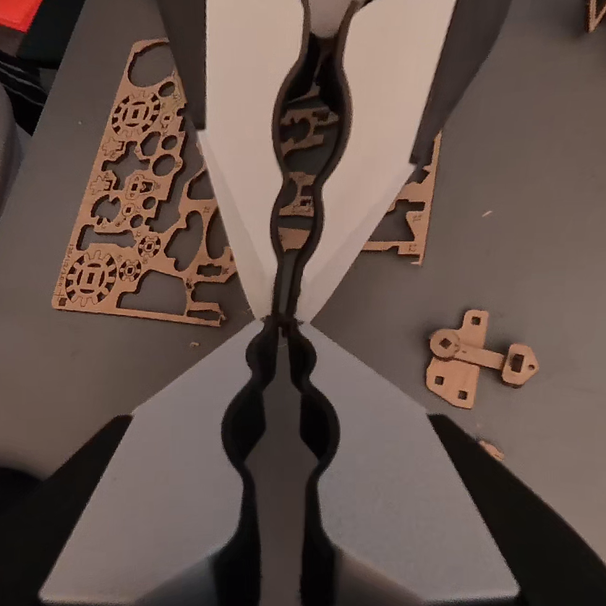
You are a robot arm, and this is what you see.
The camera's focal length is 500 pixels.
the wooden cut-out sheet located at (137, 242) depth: 25 cm
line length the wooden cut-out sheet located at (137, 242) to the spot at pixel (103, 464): 18 cm
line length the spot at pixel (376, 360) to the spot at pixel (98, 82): 24 cm
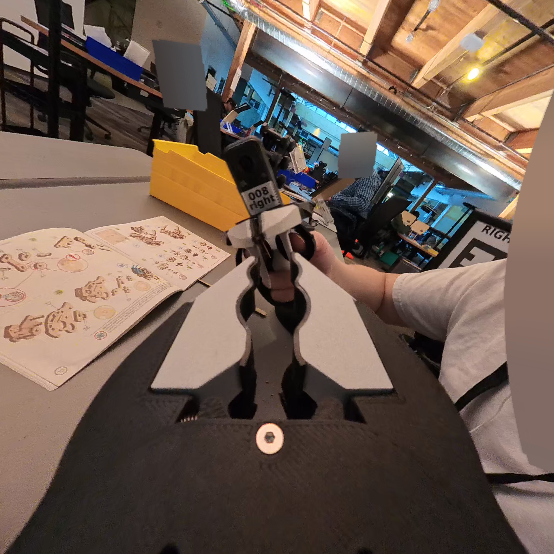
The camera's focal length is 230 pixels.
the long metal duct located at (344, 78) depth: 464 cm
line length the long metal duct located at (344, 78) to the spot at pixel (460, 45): 205 cm
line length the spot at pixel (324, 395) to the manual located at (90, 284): 24 cm
